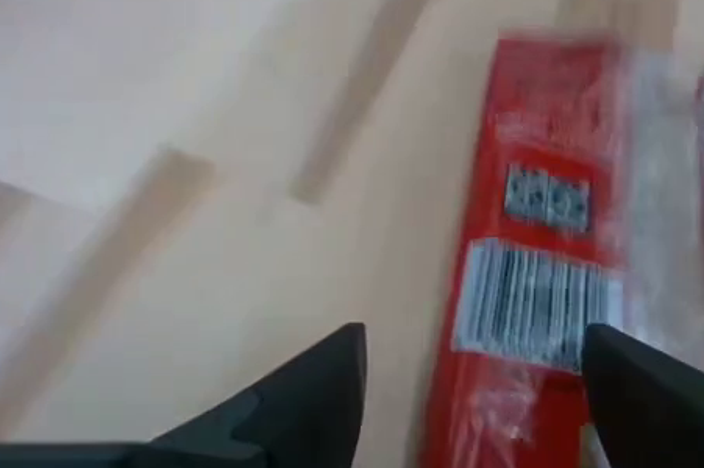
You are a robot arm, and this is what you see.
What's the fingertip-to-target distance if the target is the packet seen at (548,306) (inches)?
approx 0.8 inches

